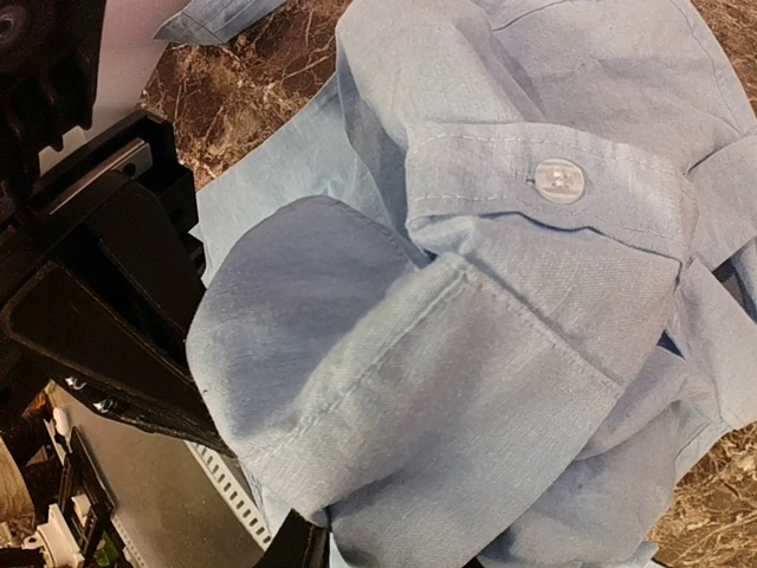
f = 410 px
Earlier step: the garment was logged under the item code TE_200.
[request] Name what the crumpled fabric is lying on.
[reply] A brown marble-patterned surface
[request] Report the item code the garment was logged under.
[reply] The garment was logged under the item code TE_200.
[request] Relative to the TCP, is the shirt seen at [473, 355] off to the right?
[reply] Yes.
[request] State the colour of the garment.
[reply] The garment is light blue.
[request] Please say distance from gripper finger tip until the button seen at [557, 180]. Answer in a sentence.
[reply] I estimate 3.4 in.
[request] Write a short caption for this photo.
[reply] Gripper beside a crumpled garment
